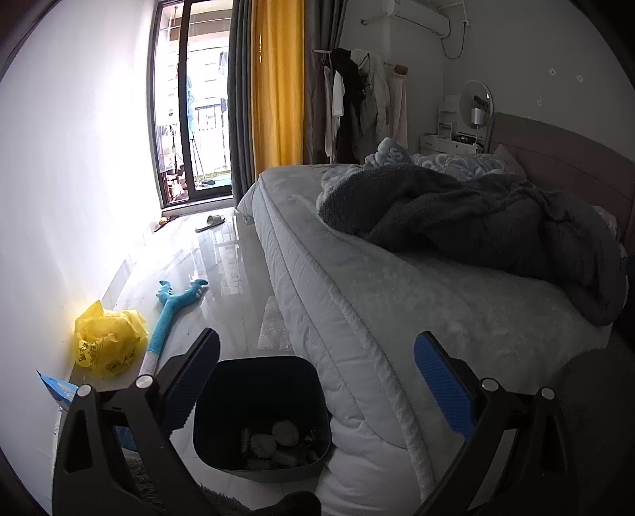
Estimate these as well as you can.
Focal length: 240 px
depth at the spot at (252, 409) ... 19.7 in.
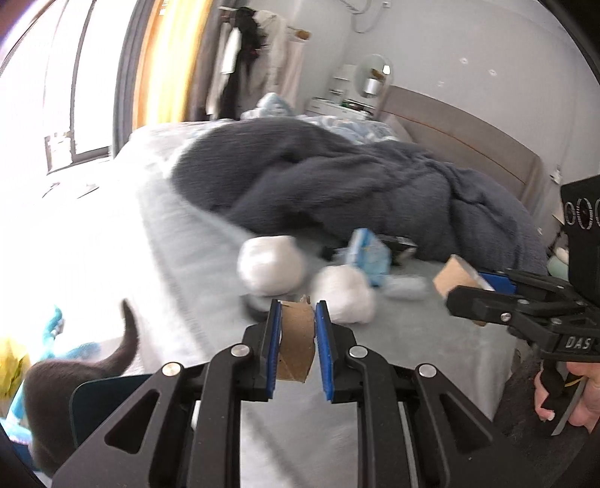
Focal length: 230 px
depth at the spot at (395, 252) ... 12.7 in.
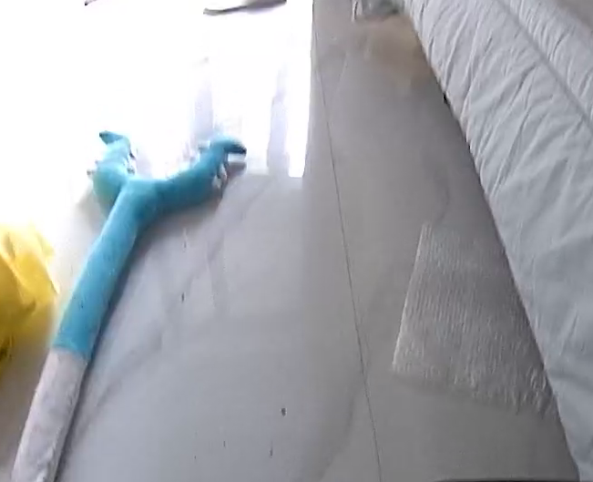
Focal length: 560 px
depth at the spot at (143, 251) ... 31.8 in.
